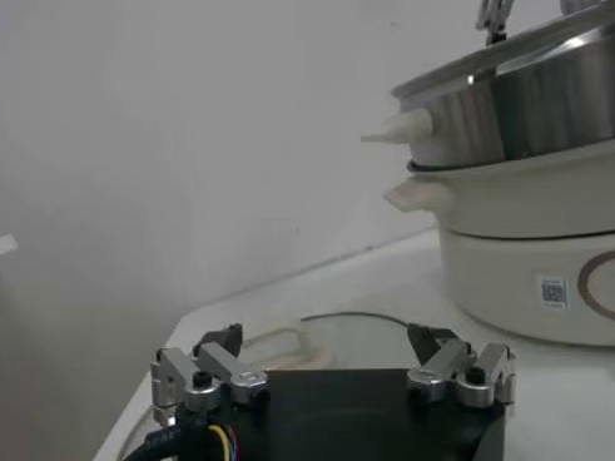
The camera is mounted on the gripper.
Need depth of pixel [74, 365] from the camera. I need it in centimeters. 69.8 cm.
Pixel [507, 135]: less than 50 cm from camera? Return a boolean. True
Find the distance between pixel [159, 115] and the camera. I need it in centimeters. 62.5 cm.
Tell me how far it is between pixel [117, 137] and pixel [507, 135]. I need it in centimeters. 55.8 cm.
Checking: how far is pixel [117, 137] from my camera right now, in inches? 24.6 in.
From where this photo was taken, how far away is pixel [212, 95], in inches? 24.6 in.
